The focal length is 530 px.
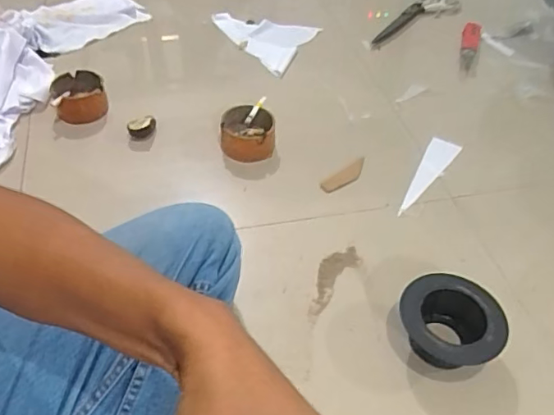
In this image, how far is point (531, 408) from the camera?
0.560m

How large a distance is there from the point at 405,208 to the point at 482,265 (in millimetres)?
124

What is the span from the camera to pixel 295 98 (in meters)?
0.939

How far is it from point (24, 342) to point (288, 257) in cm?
34.1

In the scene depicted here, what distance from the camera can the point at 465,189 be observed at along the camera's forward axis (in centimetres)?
79.1

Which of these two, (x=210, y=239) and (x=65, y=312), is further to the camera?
(x=210, y=239)

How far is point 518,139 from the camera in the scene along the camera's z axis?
883 millimetres

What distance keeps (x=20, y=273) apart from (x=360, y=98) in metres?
0.694

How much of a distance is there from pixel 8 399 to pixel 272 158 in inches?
20.76

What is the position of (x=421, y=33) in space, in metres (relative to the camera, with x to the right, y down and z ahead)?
(0.303, -0.368, 1.133)

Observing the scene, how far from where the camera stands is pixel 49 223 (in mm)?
328

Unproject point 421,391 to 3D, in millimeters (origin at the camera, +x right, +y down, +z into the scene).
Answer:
(152, 195, 569)

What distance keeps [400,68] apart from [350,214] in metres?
0.404

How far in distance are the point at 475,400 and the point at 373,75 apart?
0.609 metres

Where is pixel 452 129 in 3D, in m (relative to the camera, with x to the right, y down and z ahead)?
(0.292, -0.129, 0.900)

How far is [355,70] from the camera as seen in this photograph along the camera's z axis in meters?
0.986

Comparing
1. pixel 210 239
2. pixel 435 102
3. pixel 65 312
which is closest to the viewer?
pixel 65 312

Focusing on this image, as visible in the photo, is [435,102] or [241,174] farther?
[435,102]

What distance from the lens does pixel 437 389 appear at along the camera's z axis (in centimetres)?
56.9

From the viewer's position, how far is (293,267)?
66.7cm

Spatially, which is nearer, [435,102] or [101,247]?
[101,247]

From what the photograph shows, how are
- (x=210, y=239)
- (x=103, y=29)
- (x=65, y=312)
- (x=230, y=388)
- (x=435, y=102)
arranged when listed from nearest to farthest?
(x=230, y=388) → (x=65, y=312) → (x=210, y=239) → (x=435, y=102) → (x=103, y=29)

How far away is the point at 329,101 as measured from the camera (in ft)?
2.897
